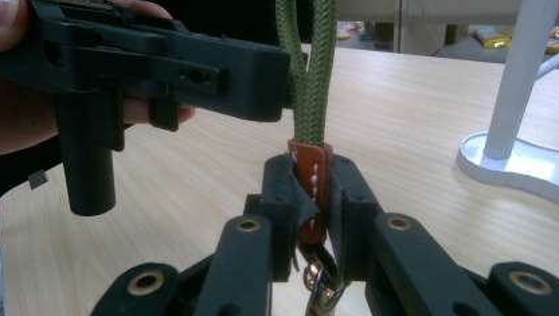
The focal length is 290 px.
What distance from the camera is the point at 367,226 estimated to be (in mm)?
75

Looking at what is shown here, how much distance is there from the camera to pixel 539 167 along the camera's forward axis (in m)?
0.233

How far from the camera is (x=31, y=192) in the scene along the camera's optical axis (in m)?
0.387

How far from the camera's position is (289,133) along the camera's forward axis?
0.375 meters

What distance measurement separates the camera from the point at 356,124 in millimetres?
360

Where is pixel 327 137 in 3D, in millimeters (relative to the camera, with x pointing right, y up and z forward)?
(57, 24, 350)

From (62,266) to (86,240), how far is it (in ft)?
0.100

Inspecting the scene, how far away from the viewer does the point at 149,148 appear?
41.8cm

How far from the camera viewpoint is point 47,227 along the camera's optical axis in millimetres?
324

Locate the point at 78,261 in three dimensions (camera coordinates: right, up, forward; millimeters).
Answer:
(-190, -98, 275)

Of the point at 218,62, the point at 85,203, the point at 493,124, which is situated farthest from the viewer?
the point at 493,124

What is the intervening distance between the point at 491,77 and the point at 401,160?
212 millimetres

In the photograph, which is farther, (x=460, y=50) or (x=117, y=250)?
(x=460, y=50)

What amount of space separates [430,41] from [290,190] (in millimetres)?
2123

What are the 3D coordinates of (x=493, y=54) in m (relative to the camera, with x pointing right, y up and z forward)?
(1.314, 0.635, 1.773)

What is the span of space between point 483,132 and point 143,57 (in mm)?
301

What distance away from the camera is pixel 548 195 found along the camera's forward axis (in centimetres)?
22.2

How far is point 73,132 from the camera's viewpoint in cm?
17.1

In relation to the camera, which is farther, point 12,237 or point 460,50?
point 460,50

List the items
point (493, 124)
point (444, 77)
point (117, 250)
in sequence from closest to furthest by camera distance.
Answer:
1. point (493, 124)
2. point (117, 250)
3. point (444, 77)

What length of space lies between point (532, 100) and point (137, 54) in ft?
1.326

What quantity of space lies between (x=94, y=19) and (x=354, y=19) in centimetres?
199.0

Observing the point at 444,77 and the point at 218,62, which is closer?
the point at 218,62
